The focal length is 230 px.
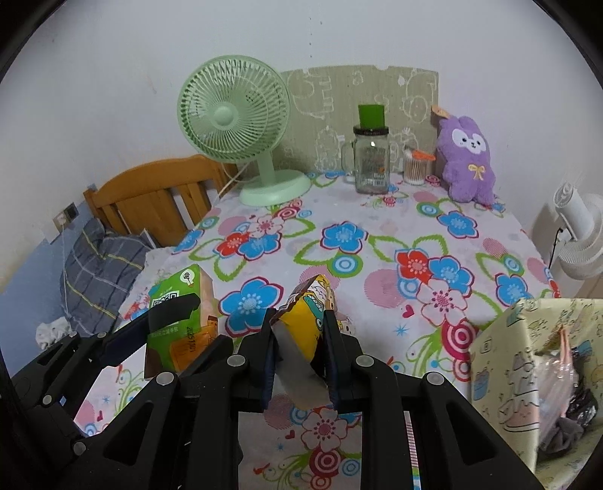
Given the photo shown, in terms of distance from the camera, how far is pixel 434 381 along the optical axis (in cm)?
6.2

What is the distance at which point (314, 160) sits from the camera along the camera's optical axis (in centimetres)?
57.3

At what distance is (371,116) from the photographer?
1.174ft

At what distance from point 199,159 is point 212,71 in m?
0.351

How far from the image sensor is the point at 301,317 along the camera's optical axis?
0.101 meters

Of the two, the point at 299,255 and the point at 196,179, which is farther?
the point at 196,179

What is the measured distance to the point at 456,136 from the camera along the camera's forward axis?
1.195 feet

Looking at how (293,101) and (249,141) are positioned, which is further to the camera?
(293,101)

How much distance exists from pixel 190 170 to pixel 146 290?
17.26 inches

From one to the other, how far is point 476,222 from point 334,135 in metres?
0.385

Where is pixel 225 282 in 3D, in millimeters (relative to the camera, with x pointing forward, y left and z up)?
(322, 106, -35)

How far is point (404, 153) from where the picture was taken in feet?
1.484

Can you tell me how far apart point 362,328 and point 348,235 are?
0.168 meters

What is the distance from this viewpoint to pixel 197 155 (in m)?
0.589

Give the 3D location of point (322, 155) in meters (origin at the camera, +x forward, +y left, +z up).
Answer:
(0.559, -0.058, 0.266)

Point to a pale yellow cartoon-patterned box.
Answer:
[501,362]

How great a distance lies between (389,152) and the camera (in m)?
0.392

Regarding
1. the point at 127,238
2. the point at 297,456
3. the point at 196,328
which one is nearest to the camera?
the point at 196,328
